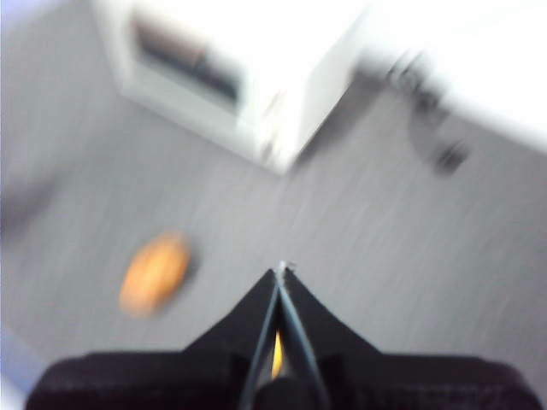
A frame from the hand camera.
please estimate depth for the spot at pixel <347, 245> around 59.0 cm
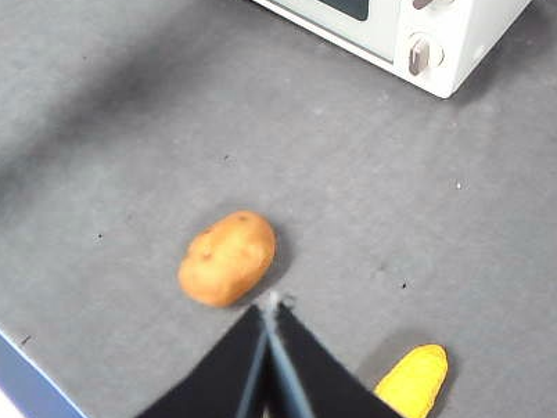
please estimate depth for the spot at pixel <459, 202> around 57.8 cm
